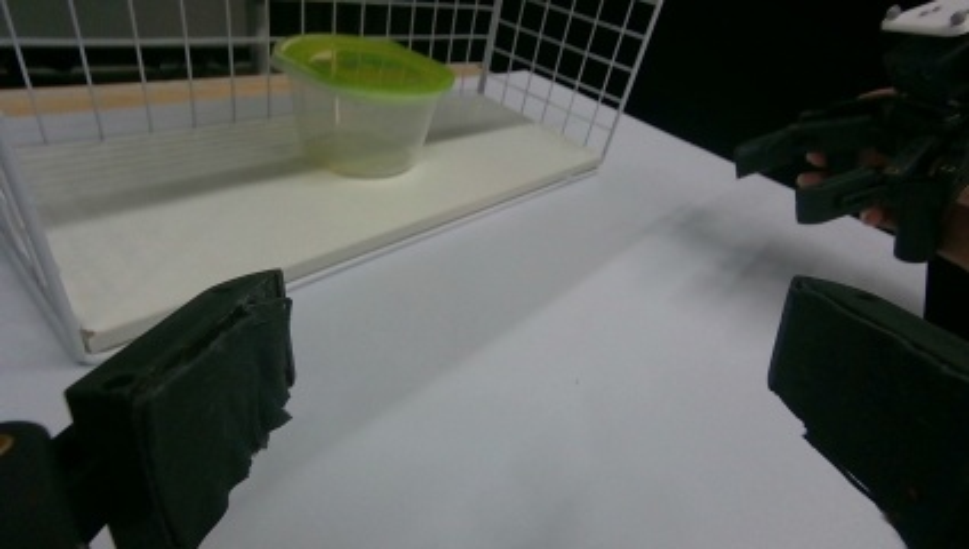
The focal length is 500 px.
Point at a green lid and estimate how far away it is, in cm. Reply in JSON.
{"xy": [364, 65], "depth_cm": 33.6}
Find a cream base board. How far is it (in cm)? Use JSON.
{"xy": [286, 207], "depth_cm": 27.2}
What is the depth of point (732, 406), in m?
0.25
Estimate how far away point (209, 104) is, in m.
0.35
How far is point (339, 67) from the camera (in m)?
0.33
